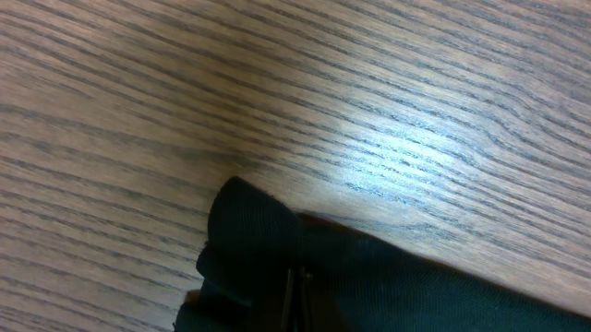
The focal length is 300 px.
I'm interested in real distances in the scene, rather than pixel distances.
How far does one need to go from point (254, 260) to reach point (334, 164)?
4.5 centimetres

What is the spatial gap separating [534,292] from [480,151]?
0.188ft

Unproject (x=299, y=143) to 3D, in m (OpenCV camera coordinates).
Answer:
(0.001, -0.008, 0.106)

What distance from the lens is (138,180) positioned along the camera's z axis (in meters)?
0.108

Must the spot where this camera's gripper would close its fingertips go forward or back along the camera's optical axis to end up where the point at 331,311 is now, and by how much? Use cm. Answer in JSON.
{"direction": "back", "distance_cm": 3.3}

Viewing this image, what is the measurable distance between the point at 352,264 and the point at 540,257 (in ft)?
0.228

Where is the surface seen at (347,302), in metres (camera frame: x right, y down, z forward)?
(0.019, 0.051, 0.112)

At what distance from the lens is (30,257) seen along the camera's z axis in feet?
0.365

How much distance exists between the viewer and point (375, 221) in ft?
0.355

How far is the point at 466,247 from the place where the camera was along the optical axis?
0.356 ft

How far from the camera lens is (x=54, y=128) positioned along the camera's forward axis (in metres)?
0.107

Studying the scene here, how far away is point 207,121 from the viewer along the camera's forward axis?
106mm

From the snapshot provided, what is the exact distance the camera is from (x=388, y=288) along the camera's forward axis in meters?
0.109

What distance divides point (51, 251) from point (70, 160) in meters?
0.036

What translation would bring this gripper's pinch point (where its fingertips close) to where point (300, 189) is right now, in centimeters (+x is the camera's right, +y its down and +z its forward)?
(0.2, -2.6, 1.2)

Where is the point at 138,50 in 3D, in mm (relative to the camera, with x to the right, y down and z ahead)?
(-55, -41, 104)

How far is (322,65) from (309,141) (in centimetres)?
2.7

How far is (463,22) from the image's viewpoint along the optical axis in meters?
0.102

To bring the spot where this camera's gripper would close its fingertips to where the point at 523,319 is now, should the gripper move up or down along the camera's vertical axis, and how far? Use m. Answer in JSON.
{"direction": "down", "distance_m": 0.023}

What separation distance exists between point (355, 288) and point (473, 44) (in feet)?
0.314

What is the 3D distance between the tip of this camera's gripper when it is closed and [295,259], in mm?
13

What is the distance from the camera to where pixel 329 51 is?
10.3 cm
